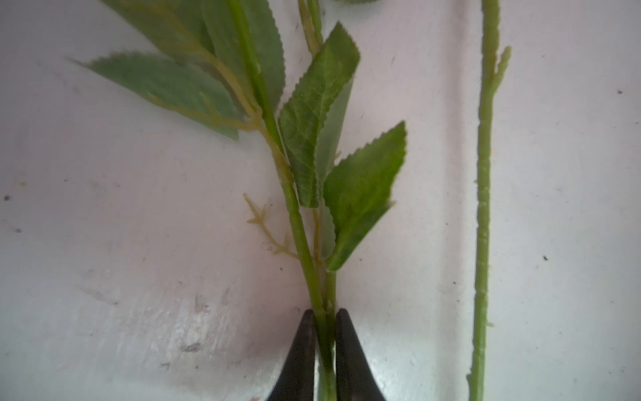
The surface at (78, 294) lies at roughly 8.2 cm from the camera.
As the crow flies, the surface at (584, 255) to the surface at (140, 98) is 22.5 cm.
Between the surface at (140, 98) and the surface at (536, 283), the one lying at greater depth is the surface at (536, 283).
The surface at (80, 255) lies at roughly 8.2 cm from the camera.
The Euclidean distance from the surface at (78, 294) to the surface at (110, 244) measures 2.0 cm.
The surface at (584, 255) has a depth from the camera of 12.3 cm.
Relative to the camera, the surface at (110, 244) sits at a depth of 8.4 cm.
